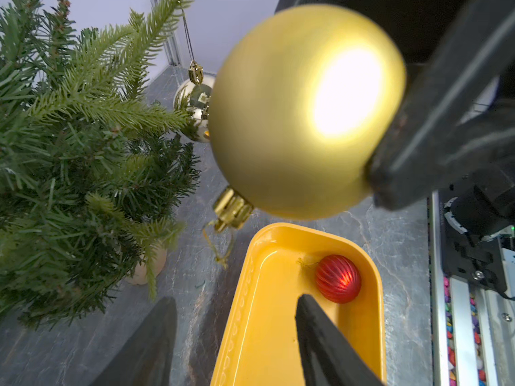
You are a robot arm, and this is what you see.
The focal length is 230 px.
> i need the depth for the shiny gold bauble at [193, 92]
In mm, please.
roughly 201mm
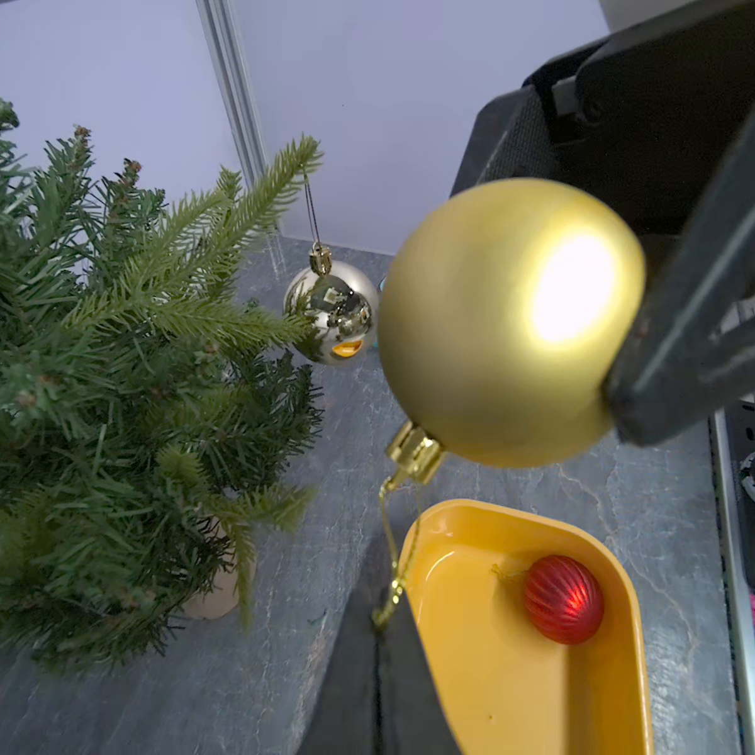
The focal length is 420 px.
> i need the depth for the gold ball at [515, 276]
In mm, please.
roughly 69mm
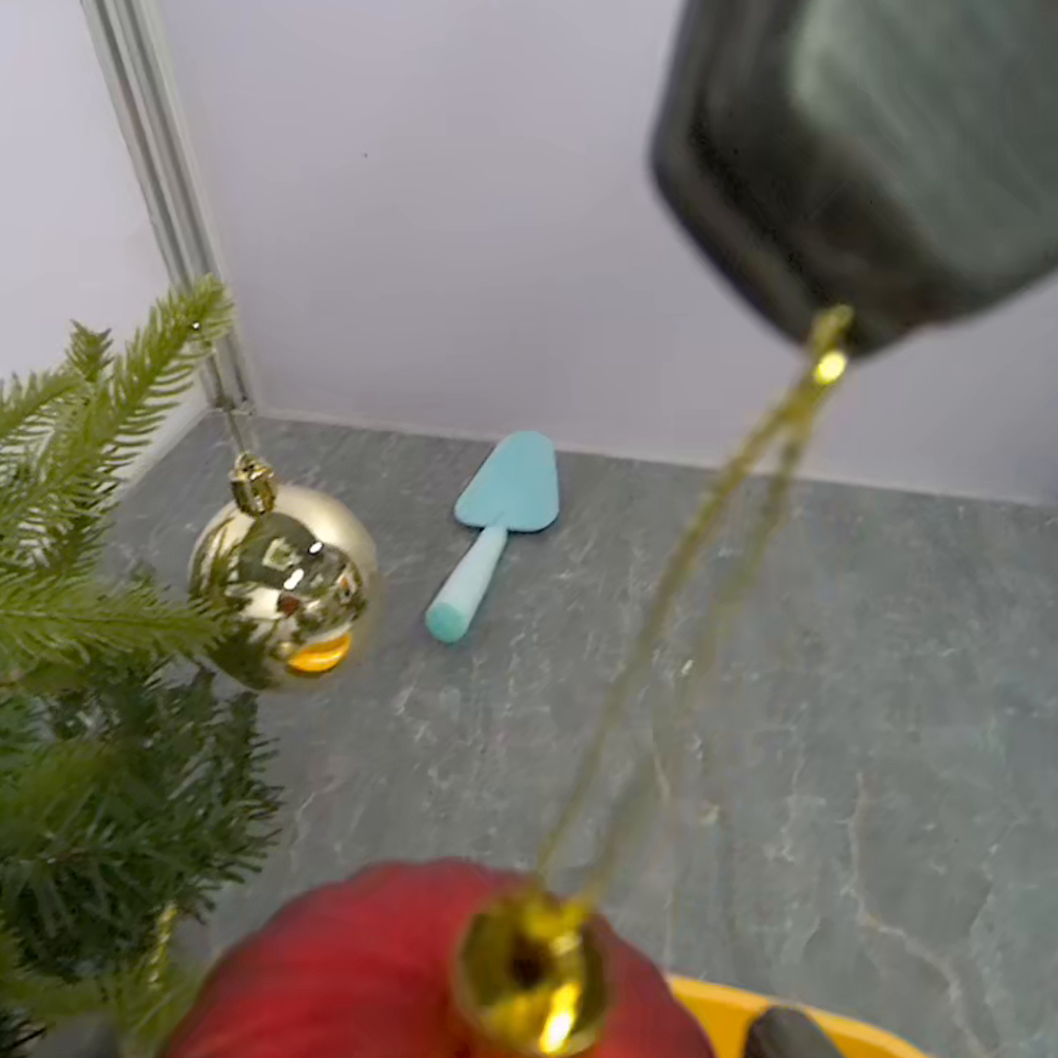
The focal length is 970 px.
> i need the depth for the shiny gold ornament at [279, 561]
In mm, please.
roughly 274mm
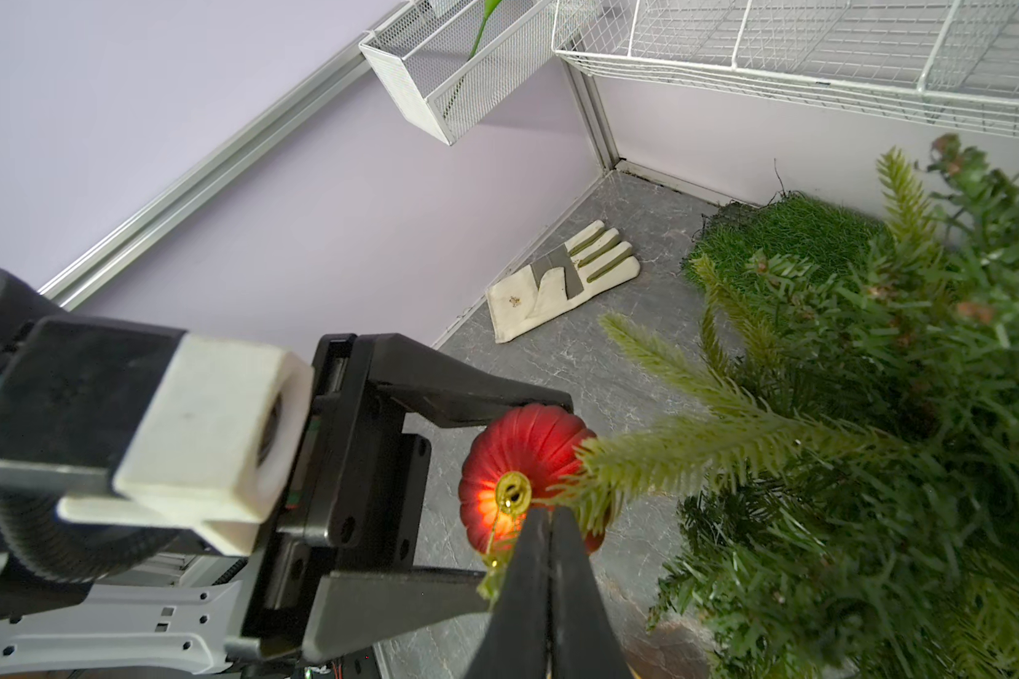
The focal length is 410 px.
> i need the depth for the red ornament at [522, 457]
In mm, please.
roughly 131mm
